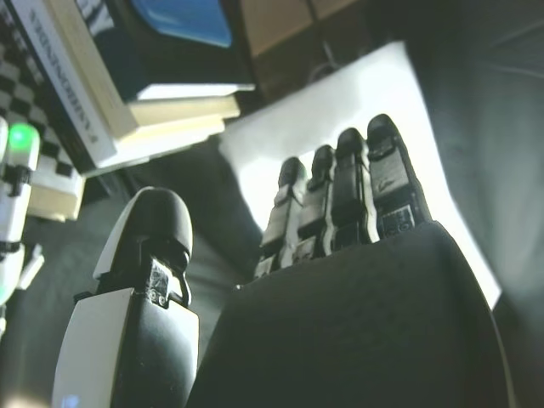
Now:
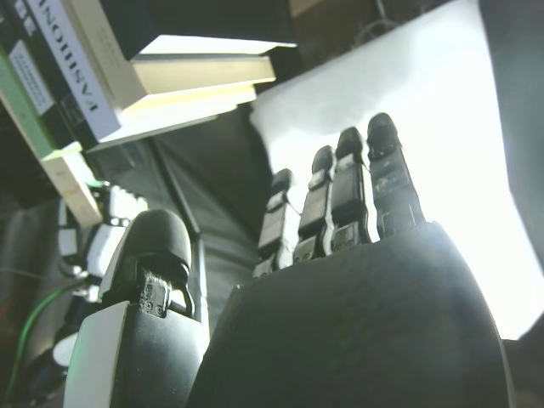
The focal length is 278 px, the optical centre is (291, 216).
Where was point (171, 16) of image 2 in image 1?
[159, 73]
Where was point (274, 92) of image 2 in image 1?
[240, 123]
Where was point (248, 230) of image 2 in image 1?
[222, 255]
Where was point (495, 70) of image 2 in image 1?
[425, 100]
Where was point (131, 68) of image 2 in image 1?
[127, 109]
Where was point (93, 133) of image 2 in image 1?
[92, 160]
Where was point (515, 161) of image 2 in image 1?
[451, 173]
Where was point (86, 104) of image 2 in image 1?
[88, 138]
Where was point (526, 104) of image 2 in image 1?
[453, 126]
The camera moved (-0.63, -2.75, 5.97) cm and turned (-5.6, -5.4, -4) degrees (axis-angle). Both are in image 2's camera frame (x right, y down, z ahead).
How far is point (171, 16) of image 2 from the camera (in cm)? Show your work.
In image 1: (159, 73)
Lens distortion: small
Corrected for the turn = (159, 73) rotated by (5.6, 5.4, 4) degrees = (195, 35)
Shift in x = 195 - 171 = 24 px
Pixels from centre = 195 - 291 = -96 px
Depth = (focal length * move right - pixels from centre * move ahead) / shift = (278 * (-0.63) - (-96) * 5.97) / 24 = (-175.14 - (-573.12)) / 24 = 397.98 / 24 = 16.6 cm
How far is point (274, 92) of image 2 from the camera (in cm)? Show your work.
In image 1: (240, 123)
Lens distortion: small
Corrected for the turn = (240, 123) rotated by (5.6, 5.4, 4) degrees = (273, 90)
Shift in y = 90 - 92 = -2 px, too small to triangulate
Depth: about 85.1 cm
